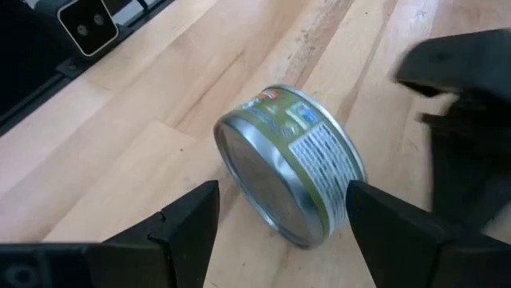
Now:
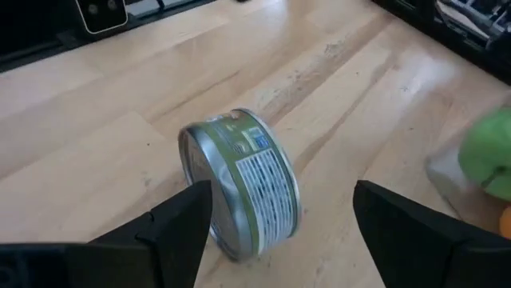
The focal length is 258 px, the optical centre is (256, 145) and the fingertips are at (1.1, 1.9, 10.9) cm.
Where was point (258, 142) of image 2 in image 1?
[306, 118]
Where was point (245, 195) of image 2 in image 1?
[306, 179]
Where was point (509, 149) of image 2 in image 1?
out of view
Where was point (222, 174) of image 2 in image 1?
[278, 162]
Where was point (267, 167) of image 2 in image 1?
[324, 144]
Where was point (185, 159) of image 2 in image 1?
[226, 155]
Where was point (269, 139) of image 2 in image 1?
[317, 112]
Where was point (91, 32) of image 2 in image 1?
[87, 55]
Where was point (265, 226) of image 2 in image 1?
[333, 206]
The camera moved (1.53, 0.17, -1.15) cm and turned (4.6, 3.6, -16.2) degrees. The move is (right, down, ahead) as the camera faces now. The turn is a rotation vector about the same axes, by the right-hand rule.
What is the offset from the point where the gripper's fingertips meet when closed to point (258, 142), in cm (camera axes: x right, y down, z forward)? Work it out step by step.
Match in image 1: (306, 118)
Lens distortion: small
Without the rotation = (306, 118) rotated by (-4.6, -3.6, 16.2) degrees = (292, 151)
Shift in x = 292 − 258 = 34 px
Pixels from centre = 292 − 256 = 36 px
Depth = (focal length × move right − pixels from centre × move ahead) ÷ shift = (258 × 1.53 − 36 × (-1.15)) ÷ 34 = (394.74 − (-41.4)) ÷ 34 = 436.14 ÷ 34 = 12.8 cm
Right of the camera = (x − centre x) × depth ÷ focal length = (258 − 256) × 12.8 ÷ 258 = 0.1 cm
Down from the camera = (y − centre y) × depth ÷ focal length = (142 − 145) × 12.8 ÷ 258 = -0.1 cm
Offset = (right, down, depth) − fingertips = (0.1, -0.1, 12.8) − (1.1, 1.9, 10.9) = (-1.0, -2.0, 1.9) cm
Between the fingers? no
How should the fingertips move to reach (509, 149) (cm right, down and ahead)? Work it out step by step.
Match in image 1: out of view, so can't triangulate
Depth ≈ 19.6 cm
Right of the camera ≈ 19.5 cm
Down from the camera ≈ 0.3 cm
Offset = (right, down, depth) − fingertips = (19.5, 0.3, 19.6) − (1.1, 1.9, 10.9) = (18.4, -1.6, 8.7) cm
Between the fingers? no
